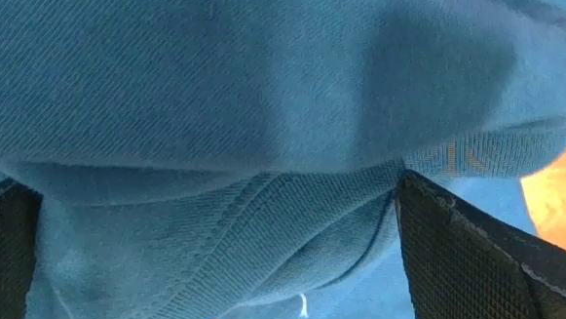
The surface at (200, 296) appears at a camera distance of 133 mm.
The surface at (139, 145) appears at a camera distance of 97 mm.
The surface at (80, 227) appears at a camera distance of 121 mm.
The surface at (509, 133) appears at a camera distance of 130 mm.
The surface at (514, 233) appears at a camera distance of 112 mm.
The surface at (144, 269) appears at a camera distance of 126 mm.
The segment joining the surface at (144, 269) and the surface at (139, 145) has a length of 38 mm.
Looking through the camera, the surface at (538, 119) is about 126 mm away.
